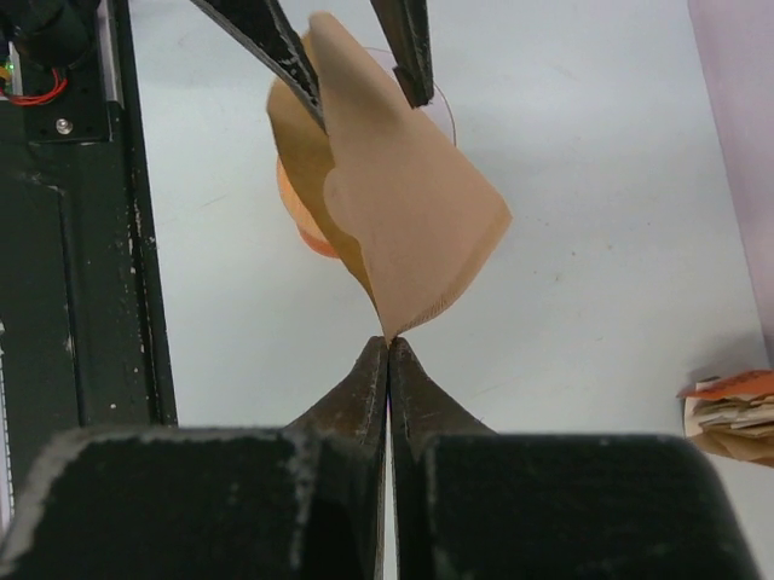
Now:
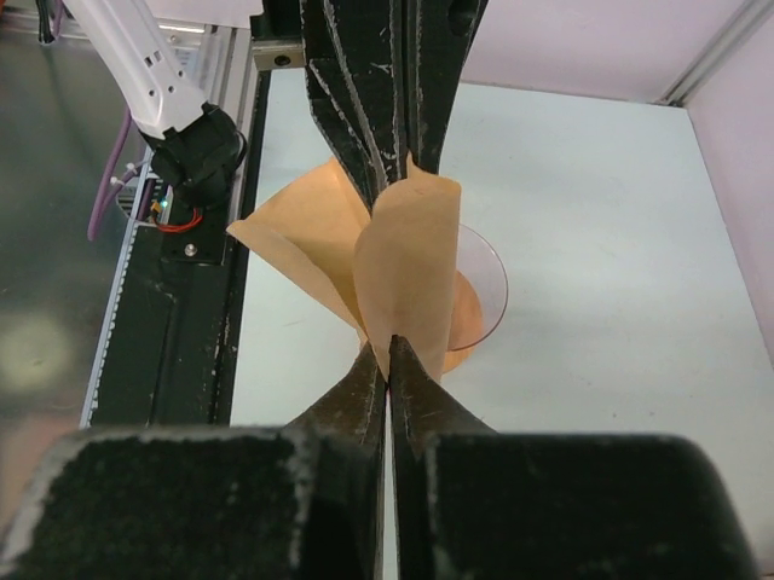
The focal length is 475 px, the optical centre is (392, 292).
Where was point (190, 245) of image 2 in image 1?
[62, 120]
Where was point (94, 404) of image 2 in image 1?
[2, 326]
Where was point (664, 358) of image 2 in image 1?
[623, 187]
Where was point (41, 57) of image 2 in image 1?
out of view
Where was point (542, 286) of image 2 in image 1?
[493, 122]
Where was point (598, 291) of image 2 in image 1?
[553, 121]
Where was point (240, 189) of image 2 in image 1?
[109, 37]
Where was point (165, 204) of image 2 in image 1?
[11, 68]
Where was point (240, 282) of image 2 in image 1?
[139, 160]
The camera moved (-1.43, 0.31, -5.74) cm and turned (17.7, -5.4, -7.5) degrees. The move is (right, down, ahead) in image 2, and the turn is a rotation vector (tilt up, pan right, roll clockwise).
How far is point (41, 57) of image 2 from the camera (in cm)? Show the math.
Match in image 1: out of view, so can't triangulate
Depth ≈ 66.4 cm
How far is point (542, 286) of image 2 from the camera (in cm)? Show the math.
Match in image 1: (493, 122)
Lens distortion: small
Corrected for the turn = (493, 122) rotated by (-17.7, 5.4, 7.5) degrees = (546, 290)
Shift in x = 546 - 542 = 4 px, too small to triangulate
Depth ≈ 63.2 cm
